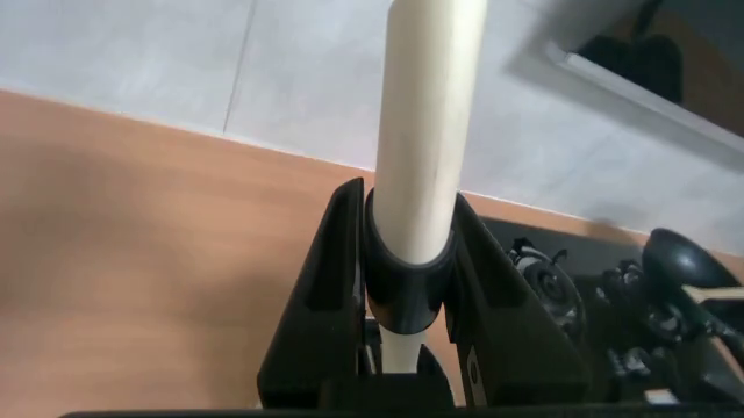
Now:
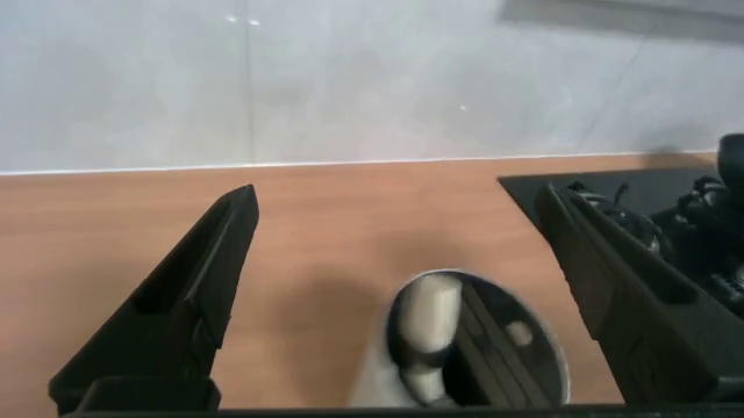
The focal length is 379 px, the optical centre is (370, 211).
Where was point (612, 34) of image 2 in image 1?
[597, 114]
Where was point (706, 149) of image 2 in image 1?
[638, 230]
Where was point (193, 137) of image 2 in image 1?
[166, 89]
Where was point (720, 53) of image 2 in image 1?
[677, 157]
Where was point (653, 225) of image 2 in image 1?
[576, 294]
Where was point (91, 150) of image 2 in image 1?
[46, 69]
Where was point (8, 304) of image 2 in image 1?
out of view
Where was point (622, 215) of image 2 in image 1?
[554, 278]
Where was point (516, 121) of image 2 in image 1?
[489, 164]
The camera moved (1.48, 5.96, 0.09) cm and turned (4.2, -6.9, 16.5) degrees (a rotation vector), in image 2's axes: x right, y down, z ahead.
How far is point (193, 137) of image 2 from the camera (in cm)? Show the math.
In image 1: (166, 89)
Lens distortion: small
Without the rotation = (166, 89) rotated by (-4.2, 6.9, -16.5) degrees = (203, 176)
Disparity in y = 176 - 137 = 39 px
Pixels from centre = 176 - 211 = -35 px
Depth = (focal length * move down - pixels from centre * move ahead) / disparity = (379 * 5.96 - (-35) * 0.09) / 39 = (2258.84 - (-3.15)) / 39 = 2261.99 / 39 = 58.0 cm
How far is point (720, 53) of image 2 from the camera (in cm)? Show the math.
In image 1: (677, 157)
Lens distortion: small
Without the rotation = (677, 157) rotated by (-4.2, 6.9, -16.5) degrees = (726, 81)
Disparity in y = 81 - 53 = 28 px
Pixels from centre = 81 - 211 = -130 px
Depth = (focal length * move down - pixels from centre * move ahead) / disparity = (379 * 5.96 - (-130) * 0.09) / 28 = (2258.84 - (-11.7)) / 28 = 2270.54 / 28 = 81.1 cm
